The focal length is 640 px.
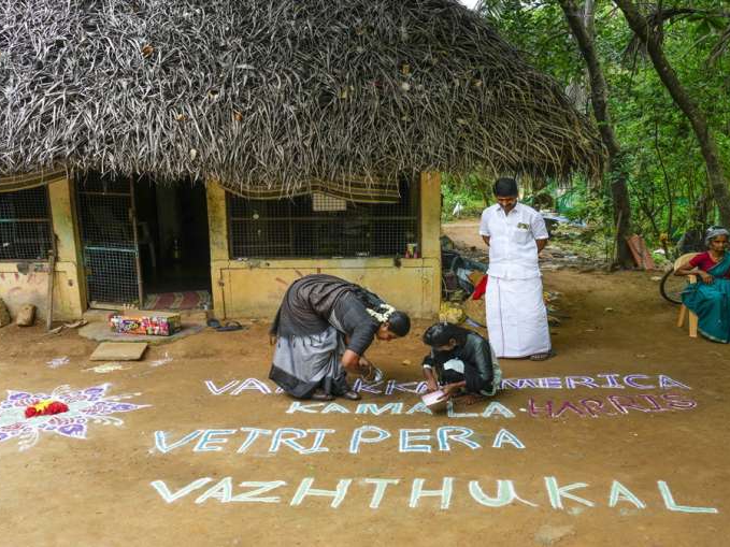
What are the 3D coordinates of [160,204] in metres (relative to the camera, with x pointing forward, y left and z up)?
(11.23, 3.52, 1.19)

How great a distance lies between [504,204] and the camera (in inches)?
235

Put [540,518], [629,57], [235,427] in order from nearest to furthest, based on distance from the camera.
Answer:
[540,518], [235,427], [629,57]

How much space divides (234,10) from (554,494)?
19.9ft

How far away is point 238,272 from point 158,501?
4259 millimetres

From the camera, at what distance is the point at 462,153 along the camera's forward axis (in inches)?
262

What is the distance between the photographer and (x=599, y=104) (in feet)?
31.9

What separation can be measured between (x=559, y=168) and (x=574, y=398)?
9.78 ft

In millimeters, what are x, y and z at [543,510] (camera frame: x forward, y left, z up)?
(3339, -950, -1264)

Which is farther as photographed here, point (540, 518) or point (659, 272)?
point (659, 272)

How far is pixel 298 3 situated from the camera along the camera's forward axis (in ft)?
23.6

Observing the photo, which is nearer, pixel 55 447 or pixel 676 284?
pixel 55 447

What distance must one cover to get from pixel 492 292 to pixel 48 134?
4.74 m

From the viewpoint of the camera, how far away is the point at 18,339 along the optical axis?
7.36 metres

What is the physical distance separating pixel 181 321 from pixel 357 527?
488cm

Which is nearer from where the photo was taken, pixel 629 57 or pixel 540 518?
pixel 540 518

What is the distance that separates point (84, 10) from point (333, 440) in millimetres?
5801

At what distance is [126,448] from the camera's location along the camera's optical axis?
4381mm

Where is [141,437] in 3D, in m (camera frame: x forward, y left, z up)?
(4.56, 1.56, -1.15)

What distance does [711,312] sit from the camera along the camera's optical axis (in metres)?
6.58

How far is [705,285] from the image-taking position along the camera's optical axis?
6631 mm

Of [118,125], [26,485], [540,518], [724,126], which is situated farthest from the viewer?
[724,126]

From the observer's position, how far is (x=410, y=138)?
664cm
